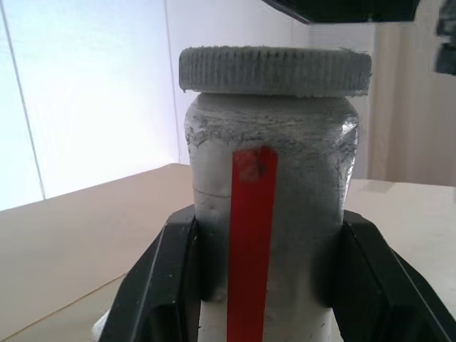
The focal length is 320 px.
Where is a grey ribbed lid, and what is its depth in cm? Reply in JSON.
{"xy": [275, 68], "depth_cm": 6.3}
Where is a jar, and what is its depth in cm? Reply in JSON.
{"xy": [274, 153], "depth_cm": 6.6}
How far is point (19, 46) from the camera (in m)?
0.602
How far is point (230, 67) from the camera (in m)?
0.065
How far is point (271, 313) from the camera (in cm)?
7.8
